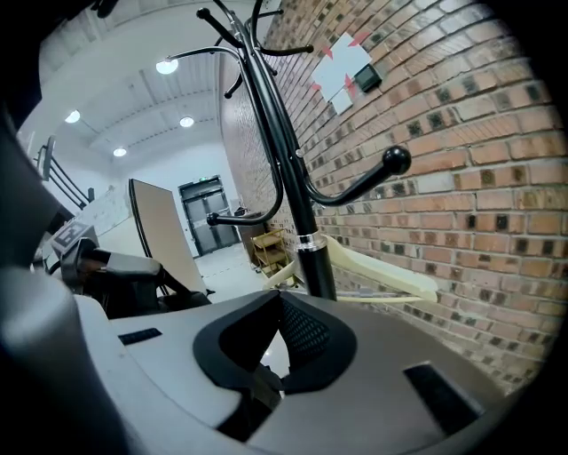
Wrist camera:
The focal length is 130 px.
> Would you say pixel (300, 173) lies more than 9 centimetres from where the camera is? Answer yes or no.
Yes
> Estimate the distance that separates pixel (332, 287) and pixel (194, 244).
563.6 centimetres
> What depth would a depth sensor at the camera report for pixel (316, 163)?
72.1 centimetres
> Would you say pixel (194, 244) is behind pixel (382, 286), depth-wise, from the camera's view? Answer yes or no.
Yes
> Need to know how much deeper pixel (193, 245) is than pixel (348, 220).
391.5 centimetres
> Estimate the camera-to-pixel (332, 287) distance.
20.0 centimetres
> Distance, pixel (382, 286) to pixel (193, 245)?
564.3 centimetres
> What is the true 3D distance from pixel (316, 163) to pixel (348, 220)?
36.8 centimetres
